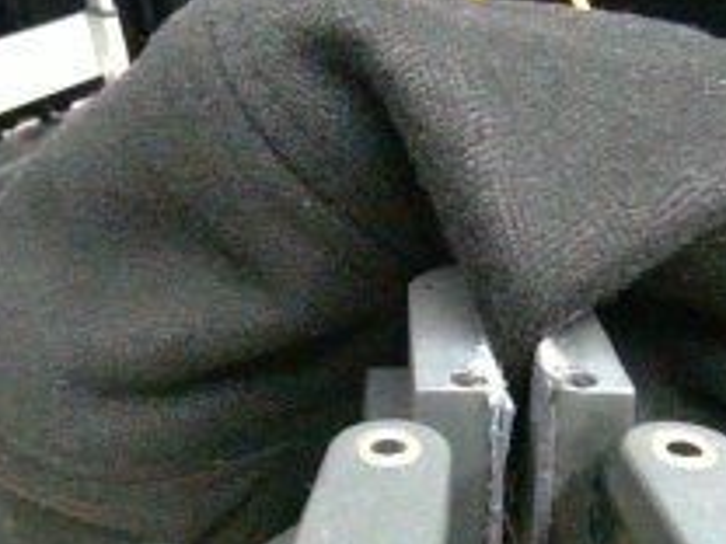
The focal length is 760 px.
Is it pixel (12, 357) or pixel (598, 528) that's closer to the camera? pixel (598, 528)
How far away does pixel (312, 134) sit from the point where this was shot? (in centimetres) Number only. 9.1
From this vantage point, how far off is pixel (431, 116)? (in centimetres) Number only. 8.3
